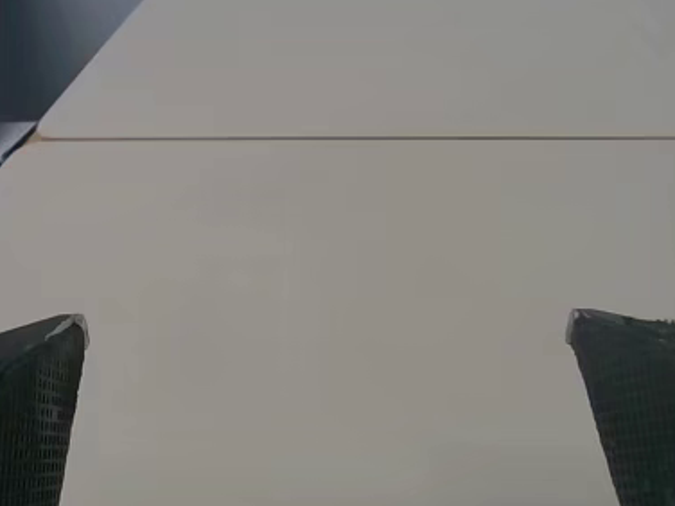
- i need the depth for point x=230, y=393
1: 18.0cm
2: 37.3cm
- 1
- Would you say point x=327, y=201 lies more than 43cm from where the camera is?
1: No
2: Yes
- 1
- How far is point x=370, y=235 from me, looking through this camera?
1: 23.4cm
2: 11.4cm
- 1
- What's the camera depth reading for point x=9, y=411?
1: 4.0cm
2: 7.1cm
- 2
- Depth estimate for point x=638, y=479, please.
1: 26.4cm
2: 12.5cm
3: 8.6cm
4: 18.2cm
- 3
- What depth would a depth sensor at the camera report for point x=614, y=176?
1: 15.2cm
2: 24.1cm
- 2
- How far does point x=121, y=52 lie from the point of view of this shot?
1: 10.5cm
2: 38.3cm
3: 5.5cm
4: 20.0cm
- 2
